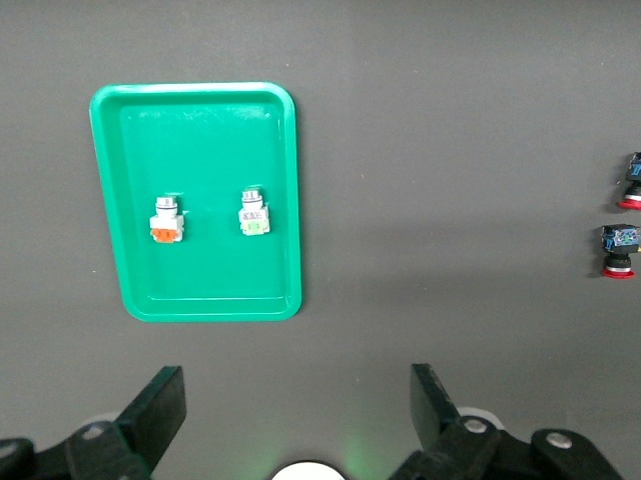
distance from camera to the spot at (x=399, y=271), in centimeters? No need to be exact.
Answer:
59cm.
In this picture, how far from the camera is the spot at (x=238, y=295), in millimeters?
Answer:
598mm.
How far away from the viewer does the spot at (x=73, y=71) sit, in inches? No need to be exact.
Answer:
20in.
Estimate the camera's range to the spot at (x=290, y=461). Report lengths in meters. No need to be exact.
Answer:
0.69m.
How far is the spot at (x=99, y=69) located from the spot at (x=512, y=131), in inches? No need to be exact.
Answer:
22in.
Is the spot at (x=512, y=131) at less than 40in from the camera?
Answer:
Yes.
